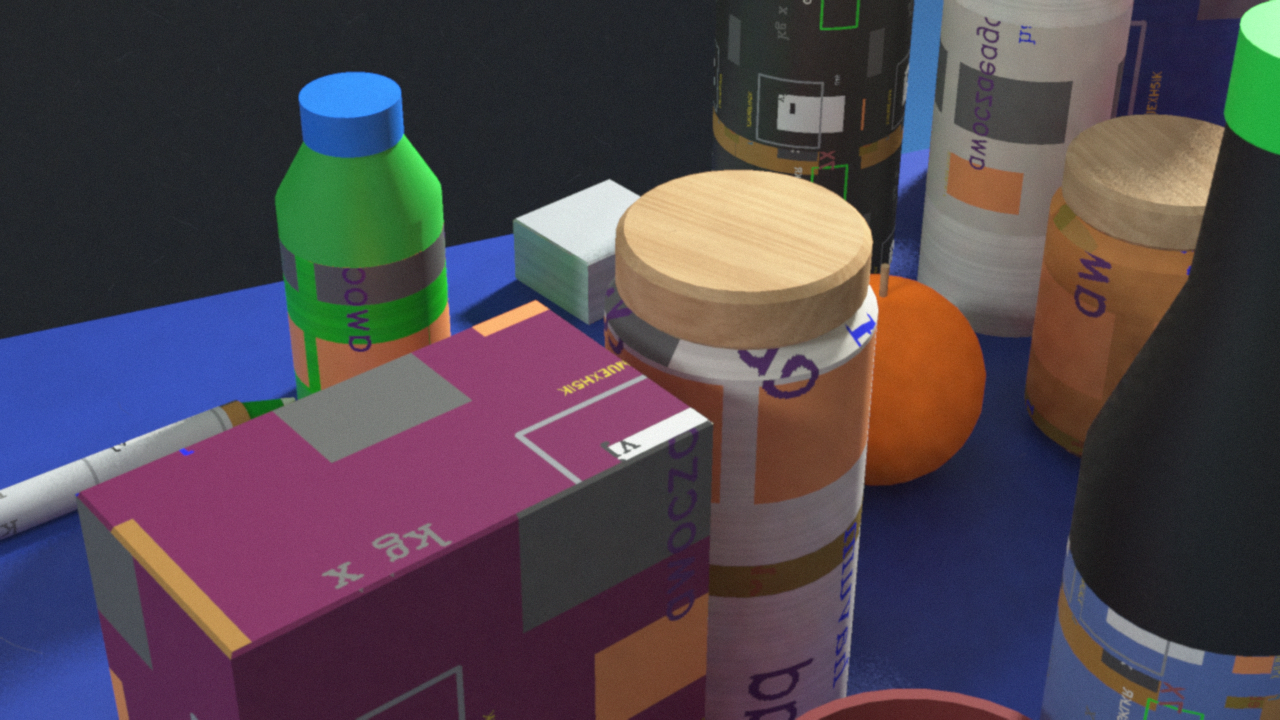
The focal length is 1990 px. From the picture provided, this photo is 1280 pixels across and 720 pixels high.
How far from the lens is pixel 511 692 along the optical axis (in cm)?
38.8

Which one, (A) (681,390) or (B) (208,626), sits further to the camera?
(A) (681,390)

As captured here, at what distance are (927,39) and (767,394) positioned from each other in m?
2.607

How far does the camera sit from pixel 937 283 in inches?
27.09

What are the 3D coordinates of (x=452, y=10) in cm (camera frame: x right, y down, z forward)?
(-10.2, -19.0, 108.3)

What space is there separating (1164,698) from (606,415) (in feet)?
0.405

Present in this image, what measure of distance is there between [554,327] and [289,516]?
0.259 feet

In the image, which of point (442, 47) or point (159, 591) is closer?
point (159, 591)

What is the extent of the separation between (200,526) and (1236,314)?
0.192 m

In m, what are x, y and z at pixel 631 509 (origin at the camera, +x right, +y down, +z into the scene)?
(-0.002, 0.029, 0.387)

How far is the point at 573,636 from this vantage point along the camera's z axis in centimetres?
39.3

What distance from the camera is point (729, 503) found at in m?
0.450

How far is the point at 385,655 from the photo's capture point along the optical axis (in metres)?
0.360

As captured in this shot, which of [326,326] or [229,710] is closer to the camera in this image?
[229,710]

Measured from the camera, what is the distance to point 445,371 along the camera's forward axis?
15.95 inches

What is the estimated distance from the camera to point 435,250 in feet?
1.998

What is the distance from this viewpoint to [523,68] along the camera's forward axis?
1120 mm
